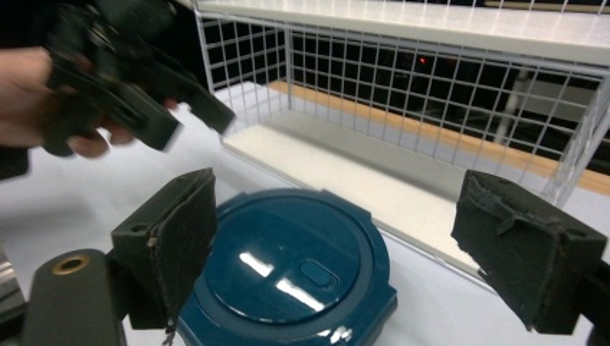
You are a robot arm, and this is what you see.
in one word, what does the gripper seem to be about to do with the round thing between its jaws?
grasping
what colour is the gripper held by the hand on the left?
black
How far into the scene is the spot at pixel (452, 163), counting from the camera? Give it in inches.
Roughly 16.3 inches.
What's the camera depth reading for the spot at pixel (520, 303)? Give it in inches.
Its depth is about 2.9 inches.
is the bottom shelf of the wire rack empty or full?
empty
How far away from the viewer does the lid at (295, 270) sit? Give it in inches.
8.1 inches.
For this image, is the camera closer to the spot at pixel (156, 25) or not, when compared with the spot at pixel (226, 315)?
no
